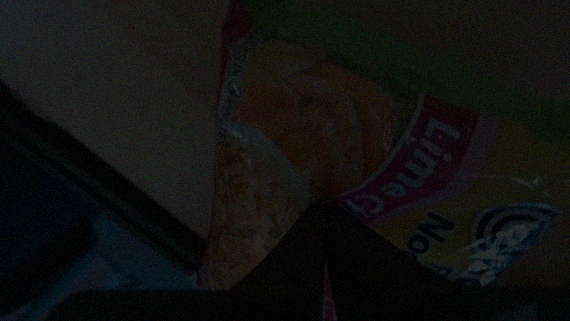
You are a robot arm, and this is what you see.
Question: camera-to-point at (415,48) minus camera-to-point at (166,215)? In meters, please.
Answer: approximately -0.069 meters

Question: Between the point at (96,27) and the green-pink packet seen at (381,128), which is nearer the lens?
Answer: the green-pink packet seen at (381,128)

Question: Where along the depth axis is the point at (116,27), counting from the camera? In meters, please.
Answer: approximately 0.124 meters

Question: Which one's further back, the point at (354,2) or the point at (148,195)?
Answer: the point at (148,195)

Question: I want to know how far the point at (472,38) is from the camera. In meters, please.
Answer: approximately 0.099 meters

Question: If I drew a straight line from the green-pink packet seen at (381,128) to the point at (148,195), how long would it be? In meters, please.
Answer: approximately 0.123 meters

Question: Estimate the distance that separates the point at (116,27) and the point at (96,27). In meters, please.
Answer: approximately 0.008 meters

